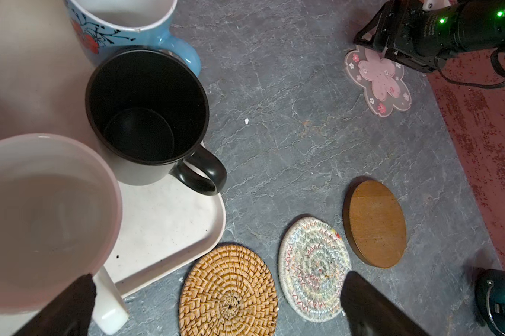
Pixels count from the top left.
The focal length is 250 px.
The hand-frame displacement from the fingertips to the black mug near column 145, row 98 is seven centimetres left, one centimetre up and eighteen centimetres forward.
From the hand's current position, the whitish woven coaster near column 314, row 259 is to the right.
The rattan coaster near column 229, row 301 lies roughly eighteen centimetres from the fingertips.
